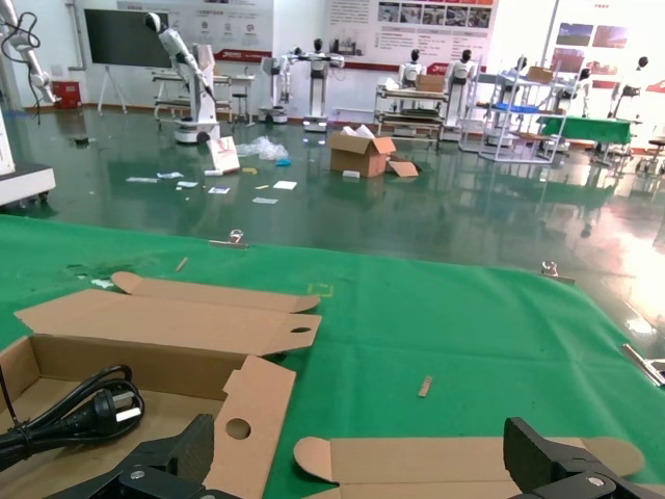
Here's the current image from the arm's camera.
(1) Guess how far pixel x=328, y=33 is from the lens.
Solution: Roughly 536.5 cm
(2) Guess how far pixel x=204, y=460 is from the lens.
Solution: Roughly 14.7 cm
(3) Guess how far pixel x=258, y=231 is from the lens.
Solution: Roughly 279.1 cm
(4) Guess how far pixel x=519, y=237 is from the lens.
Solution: Roughly 288.8 cm
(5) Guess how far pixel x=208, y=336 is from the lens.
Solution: Roughly 44.3 cm
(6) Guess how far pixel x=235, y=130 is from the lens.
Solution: Roughly 542.3 cm
